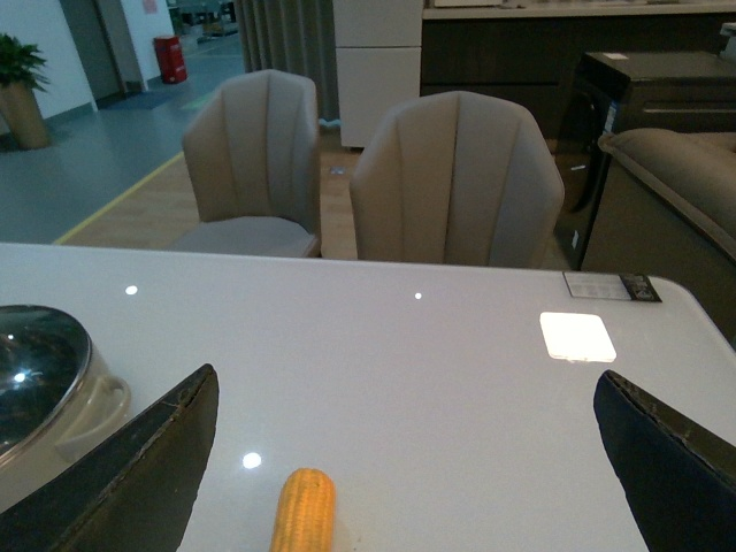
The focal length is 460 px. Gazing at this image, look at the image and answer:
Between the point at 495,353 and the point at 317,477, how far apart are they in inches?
12.76

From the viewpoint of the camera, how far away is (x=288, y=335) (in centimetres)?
66.5

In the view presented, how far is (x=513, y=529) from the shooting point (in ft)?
1.37

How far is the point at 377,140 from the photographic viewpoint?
0.98 metres

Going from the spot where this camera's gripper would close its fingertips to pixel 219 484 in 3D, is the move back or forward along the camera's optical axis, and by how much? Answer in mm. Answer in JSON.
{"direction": "forward", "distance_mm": 348}

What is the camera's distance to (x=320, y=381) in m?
0.58

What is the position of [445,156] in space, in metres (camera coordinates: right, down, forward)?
(0.171, -0.276, 1.012)

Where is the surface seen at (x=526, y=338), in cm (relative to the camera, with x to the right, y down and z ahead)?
(22.5, 8.1, 65.2)

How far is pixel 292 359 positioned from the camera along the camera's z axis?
0.62 metres

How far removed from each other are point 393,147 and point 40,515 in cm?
99.0

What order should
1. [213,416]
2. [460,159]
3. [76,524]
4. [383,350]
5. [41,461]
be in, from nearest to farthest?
[76,524]
[213,416]
[41,461]
[383,350]
[460,159]

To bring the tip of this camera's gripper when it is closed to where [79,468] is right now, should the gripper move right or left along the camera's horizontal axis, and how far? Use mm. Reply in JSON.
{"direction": "left", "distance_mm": 51}

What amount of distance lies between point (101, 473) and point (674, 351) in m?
0.73

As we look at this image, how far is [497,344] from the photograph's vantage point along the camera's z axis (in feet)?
2.11

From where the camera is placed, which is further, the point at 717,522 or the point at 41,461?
the point at 41,461

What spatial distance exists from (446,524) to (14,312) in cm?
49.0

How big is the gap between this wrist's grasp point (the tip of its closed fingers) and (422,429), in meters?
0.44

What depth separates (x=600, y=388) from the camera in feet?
0.33

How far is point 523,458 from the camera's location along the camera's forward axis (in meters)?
0.48

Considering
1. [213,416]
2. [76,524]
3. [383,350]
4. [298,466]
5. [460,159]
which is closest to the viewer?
[76,524]

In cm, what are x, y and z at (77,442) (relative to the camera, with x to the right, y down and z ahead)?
(-23.5, 13.0, 36.7)

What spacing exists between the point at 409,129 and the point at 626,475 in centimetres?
97.7

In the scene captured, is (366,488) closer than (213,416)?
No

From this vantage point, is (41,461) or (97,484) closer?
(97,484)

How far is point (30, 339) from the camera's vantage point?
0.48 m

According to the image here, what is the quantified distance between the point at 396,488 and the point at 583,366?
31.4cm

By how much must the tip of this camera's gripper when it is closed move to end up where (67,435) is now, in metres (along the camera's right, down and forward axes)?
(-0.254, 0.103, 0.270)
